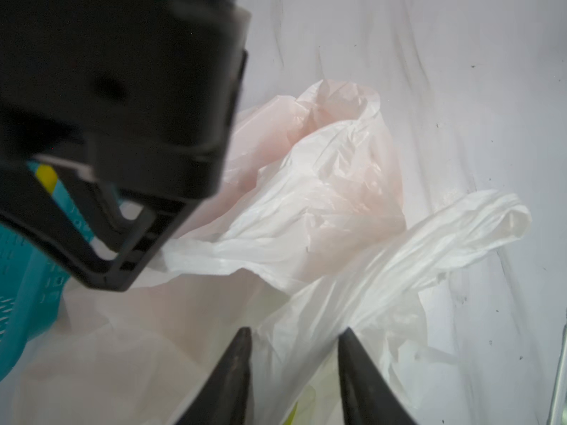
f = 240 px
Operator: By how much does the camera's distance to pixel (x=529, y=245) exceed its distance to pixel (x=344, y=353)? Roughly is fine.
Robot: 0.17 m
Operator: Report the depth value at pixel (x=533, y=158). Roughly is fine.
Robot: 0.26 m
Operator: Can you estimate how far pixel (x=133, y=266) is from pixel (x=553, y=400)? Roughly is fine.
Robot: 0.37 m
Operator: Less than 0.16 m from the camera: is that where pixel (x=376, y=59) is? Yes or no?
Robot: no
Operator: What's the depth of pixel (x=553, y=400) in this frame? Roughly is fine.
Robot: 0.22 m
